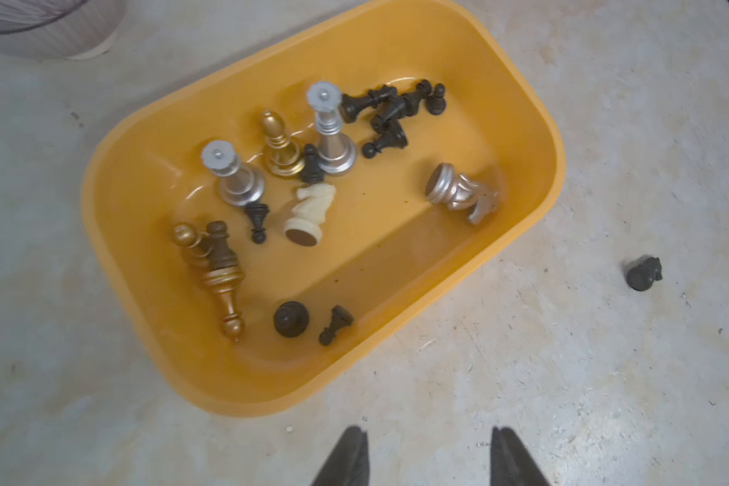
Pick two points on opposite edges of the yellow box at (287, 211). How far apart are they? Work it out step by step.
Real size ~ 24.1 cm
Edge pixels: (128, 314), (514, 66)
Size in the image = sqrt((514 - 128)**2 + (314 - 66)**2) = 459 px
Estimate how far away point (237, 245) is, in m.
0.24
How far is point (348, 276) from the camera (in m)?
0.24
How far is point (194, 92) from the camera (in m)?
0.19
